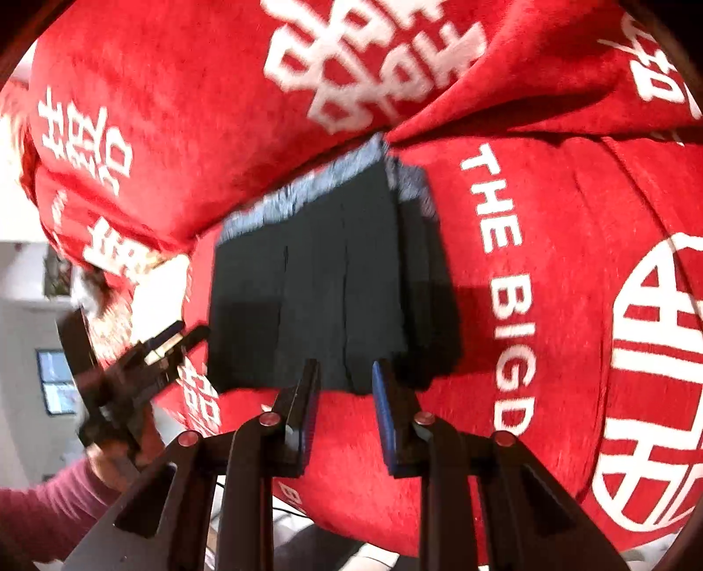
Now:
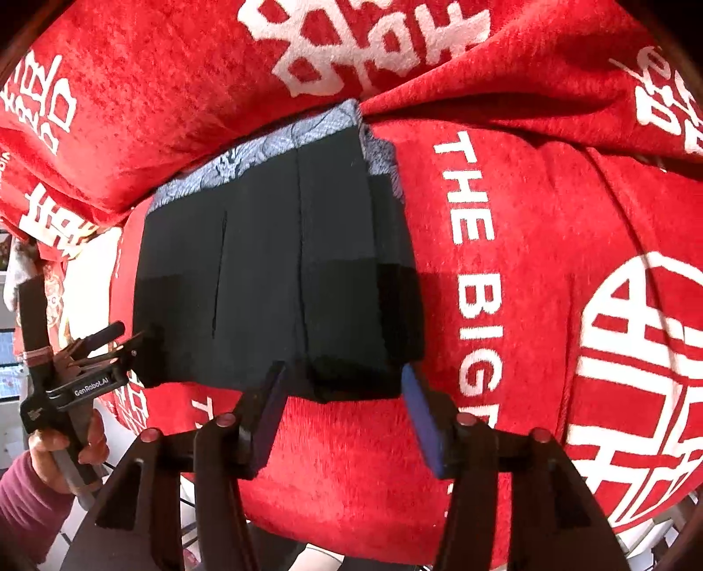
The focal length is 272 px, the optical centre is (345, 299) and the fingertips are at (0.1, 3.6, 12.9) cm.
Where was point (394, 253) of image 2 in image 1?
[422, 271]
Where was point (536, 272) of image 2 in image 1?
[564, 269]
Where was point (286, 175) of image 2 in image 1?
[332, 210]
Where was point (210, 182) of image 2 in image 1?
[272, 218]
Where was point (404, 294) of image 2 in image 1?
[430, 305]
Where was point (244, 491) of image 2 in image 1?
[302, 492]
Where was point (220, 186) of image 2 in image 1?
[280, 222]
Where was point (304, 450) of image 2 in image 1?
[362, 447]
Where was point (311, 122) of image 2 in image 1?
[347, 159]
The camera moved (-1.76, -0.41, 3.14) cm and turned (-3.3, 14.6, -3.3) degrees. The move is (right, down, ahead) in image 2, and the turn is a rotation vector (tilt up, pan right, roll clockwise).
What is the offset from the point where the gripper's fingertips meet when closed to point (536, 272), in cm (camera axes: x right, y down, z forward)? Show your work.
Match in image 1: (564, 269)
Lens distortion: too large to triangulate
Depth by eye ≈ 17.1 cm
Right of the camera ≈ 14.8 cm
Down from the camera ≈ -2.1 cm
From the fingertips = (right, down, depth) − fingertips = (14.8, -2.1, 17.1) − (0.1, 3.6, 12.9) = (14.7, -5.7, 4.2) cm
Between the fingers? no
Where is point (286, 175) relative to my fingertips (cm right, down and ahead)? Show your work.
Match in image 1: (332, 210)
Lens distortion: too large to triangulate
Depth by eye ≈ 16.0 cm
Right of the camera ≈ -3.8 cm
Down from the camera ≈ -8.0 cm
From the fingertips = (right, down, depth) − fingertips = (-3.8, -8.0, 16.0) − (0.1, 3.6, 12.9) = (-3.9, -11.6, 3.1) cm
Between the fingers? no
